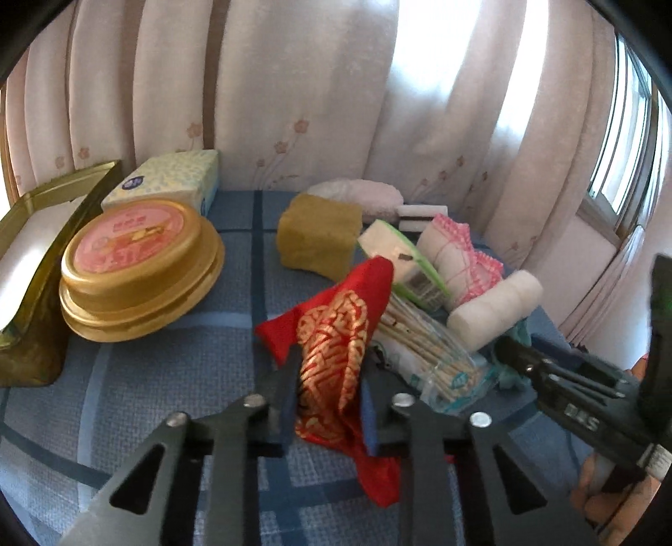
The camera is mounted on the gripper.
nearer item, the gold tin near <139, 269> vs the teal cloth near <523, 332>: The gold tin
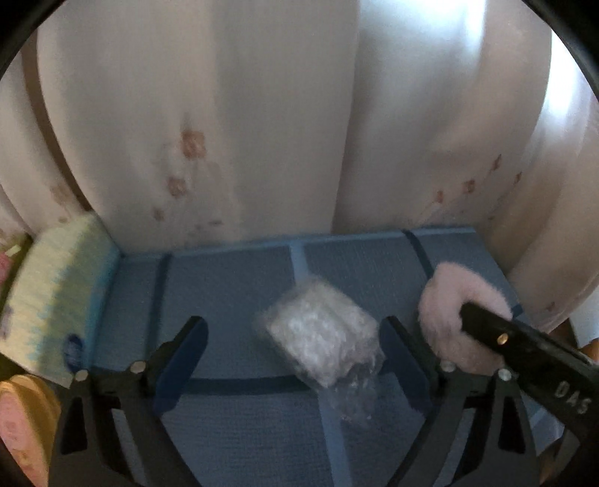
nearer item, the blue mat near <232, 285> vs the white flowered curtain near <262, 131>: The white flowered curtain
